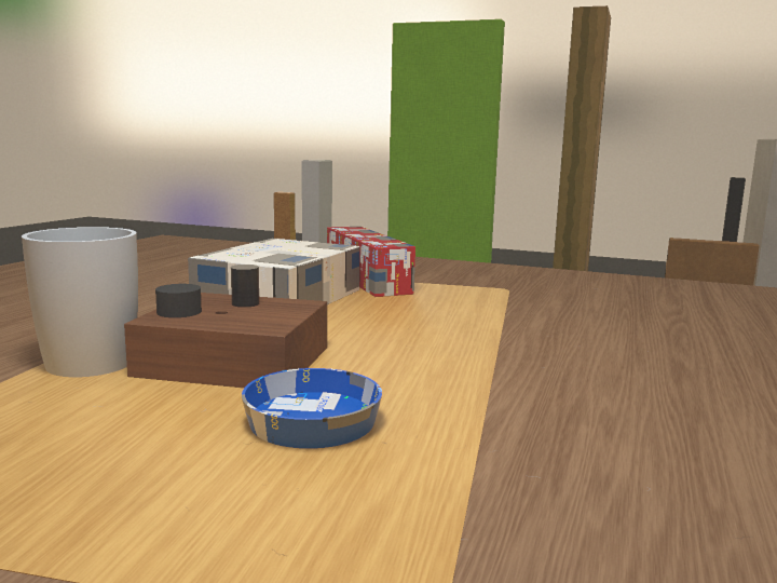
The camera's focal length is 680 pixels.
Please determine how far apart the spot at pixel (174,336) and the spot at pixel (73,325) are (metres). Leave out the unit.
0.067

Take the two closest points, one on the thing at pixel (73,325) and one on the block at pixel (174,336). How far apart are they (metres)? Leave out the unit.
0.007

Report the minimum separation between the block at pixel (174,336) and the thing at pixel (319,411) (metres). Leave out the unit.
0.010

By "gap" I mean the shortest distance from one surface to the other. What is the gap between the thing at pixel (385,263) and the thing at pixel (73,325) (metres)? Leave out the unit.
0.271

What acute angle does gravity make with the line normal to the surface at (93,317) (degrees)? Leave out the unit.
86

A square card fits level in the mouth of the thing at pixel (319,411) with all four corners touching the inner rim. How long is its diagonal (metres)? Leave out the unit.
0.079

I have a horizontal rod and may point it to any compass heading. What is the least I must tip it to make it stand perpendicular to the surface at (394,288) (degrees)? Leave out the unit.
0

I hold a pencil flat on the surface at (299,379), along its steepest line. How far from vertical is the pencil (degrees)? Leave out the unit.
12

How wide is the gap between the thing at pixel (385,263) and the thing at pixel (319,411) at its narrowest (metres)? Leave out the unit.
0.284

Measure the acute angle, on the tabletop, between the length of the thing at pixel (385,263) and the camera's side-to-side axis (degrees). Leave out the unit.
68

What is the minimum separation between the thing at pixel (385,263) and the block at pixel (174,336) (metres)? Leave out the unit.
0.182

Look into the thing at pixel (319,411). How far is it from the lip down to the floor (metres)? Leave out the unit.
0.015

